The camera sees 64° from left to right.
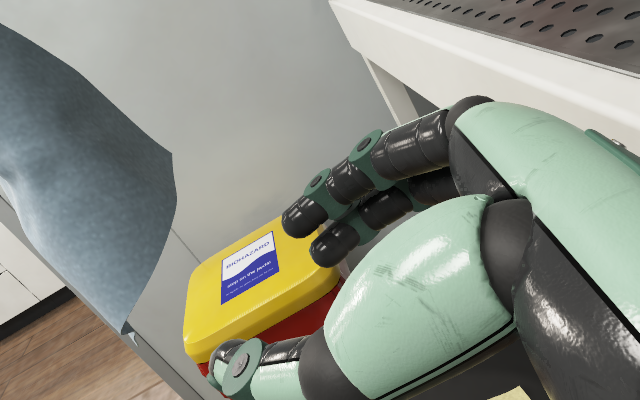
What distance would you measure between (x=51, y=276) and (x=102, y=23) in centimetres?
203.1

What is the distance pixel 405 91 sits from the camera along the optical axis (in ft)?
3.182

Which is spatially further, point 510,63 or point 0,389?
point 0,389

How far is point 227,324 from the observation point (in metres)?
0.849

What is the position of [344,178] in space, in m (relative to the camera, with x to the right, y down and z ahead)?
(0.007, -0.006, 0.155)

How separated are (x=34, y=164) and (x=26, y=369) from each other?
257.9cm

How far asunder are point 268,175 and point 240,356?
1.004m

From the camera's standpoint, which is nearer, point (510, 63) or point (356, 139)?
point (510, 63)

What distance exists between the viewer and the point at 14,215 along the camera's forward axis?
105.6 centimetres

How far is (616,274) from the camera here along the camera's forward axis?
5.9cm

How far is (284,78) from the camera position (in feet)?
3.388

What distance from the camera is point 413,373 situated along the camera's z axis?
8.2 cm

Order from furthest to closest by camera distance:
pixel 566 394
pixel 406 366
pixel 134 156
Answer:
1. pixel 134 156
2. pixel 406 366
3. pixel 566 394

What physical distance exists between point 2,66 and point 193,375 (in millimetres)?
1237

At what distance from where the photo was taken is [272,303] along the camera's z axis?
0.841m

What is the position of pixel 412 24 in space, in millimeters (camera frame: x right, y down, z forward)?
(93, -177, 518)

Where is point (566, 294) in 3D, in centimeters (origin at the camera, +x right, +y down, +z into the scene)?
(3.0, 1.1, 6.2)

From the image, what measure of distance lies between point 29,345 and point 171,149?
202.4 cm

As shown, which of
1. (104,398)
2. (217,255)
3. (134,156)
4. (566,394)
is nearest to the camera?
(566,394)

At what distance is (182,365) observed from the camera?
1290 millimetres

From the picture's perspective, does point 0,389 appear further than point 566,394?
Yes

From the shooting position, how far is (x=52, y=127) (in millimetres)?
198
